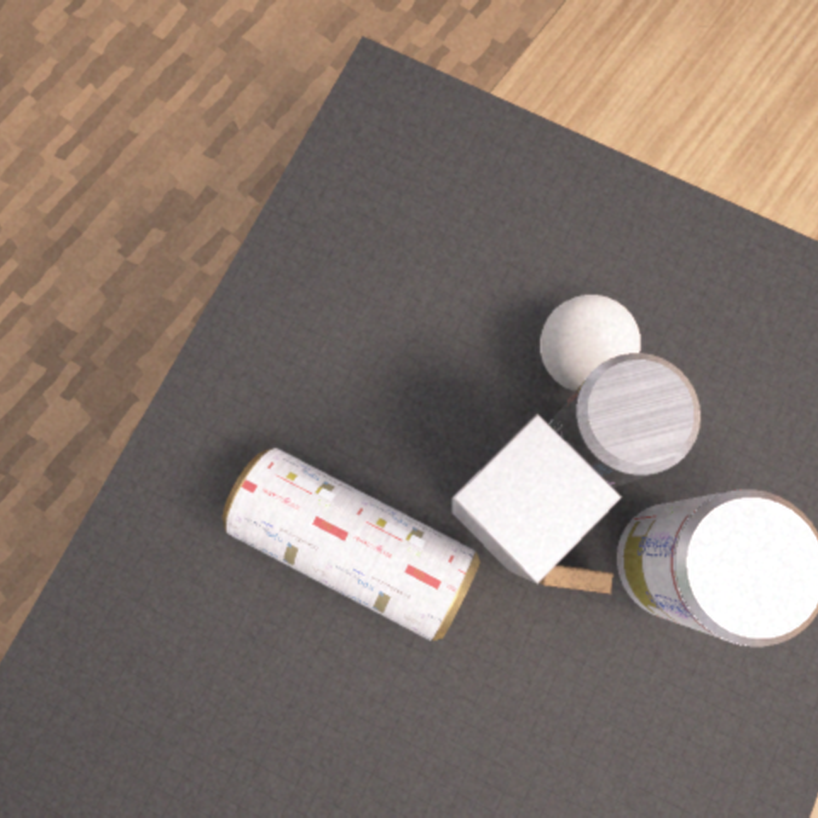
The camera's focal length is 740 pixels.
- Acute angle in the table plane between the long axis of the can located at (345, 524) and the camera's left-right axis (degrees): 28°
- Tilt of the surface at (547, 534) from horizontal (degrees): 0°
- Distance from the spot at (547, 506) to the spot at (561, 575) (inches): 3.8 inches
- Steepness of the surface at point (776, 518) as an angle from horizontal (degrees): 0°
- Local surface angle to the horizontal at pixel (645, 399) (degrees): 0°
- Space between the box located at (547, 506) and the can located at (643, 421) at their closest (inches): 0.3 inches
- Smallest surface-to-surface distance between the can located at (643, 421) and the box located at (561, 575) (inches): 1.7 inches
